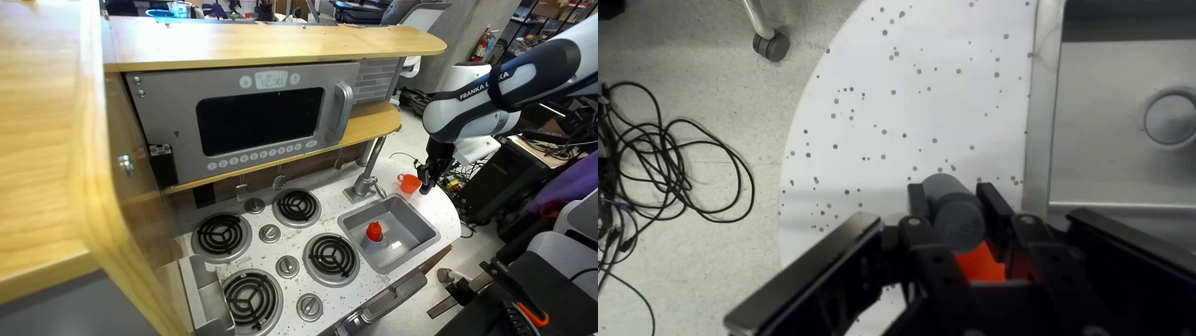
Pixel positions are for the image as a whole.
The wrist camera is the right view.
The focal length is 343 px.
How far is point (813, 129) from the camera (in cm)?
22.2
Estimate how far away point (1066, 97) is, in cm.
26.0
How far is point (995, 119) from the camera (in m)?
0.209
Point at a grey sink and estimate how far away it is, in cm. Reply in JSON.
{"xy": [1102, 154], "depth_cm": 26.6}
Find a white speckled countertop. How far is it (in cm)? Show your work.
Location: (897, 115)
Opposite edges: (789, 132), (1024, 132)
Apparent size = 1024 − 789 = 235 px
True size ≈ 14.8 cm
Depth = focal length × true size / apparent size = 343 × 14.8 / 235 = 21.6 cm
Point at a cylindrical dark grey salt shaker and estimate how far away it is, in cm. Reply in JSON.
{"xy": [960, 226], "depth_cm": 15.0}
